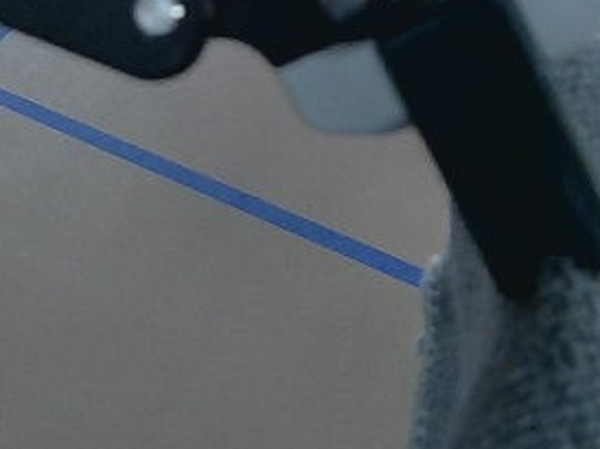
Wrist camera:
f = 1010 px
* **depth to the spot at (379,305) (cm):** 46
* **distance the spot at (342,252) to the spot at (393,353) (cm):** 6
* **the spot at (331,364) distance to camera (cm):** 44
